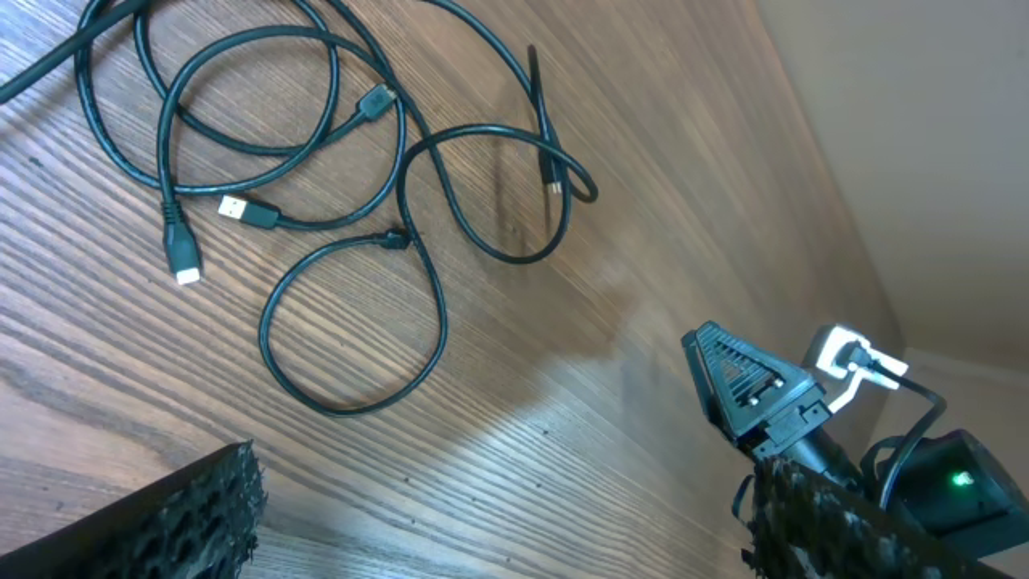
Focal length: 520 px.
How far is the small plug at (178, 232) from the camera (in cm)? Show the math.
Real size ≈ 4.5 cm
Opposite edges: (172, 201), (188, 283)
Apparent size = √((188 − 172)² + (283 − 201)²) = 84 px
Depth = focal length × real size / apparent size = 520 × 4.5 / 84 = 27.9 cm
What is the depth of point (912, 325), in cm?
91.6
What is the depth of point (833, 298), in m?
0.77
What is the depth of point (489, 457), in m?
0.43
